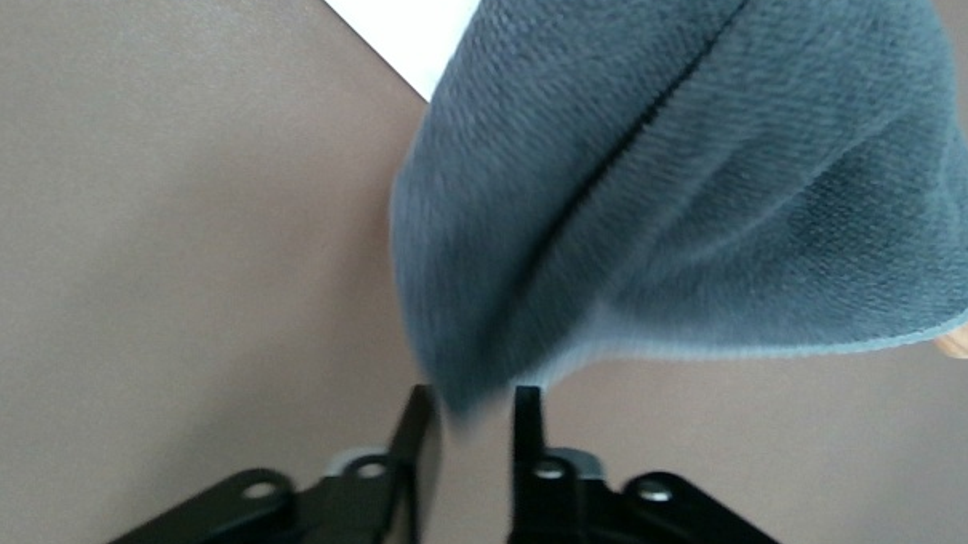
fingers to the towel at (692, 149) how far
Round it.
I'd put it at 4 in.

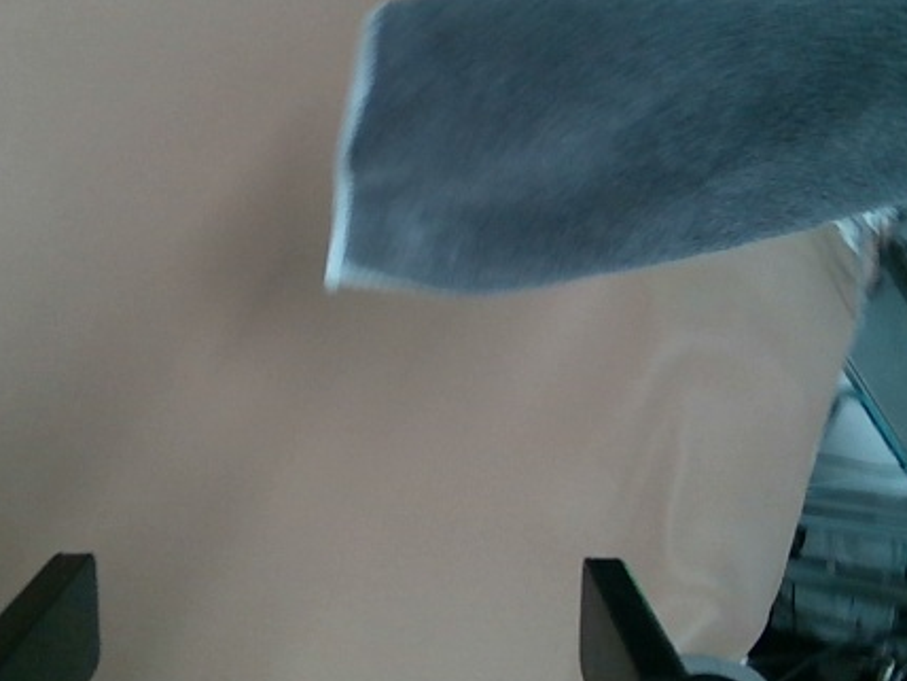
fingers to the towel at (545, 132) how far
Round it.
I'd put it at 6 in.

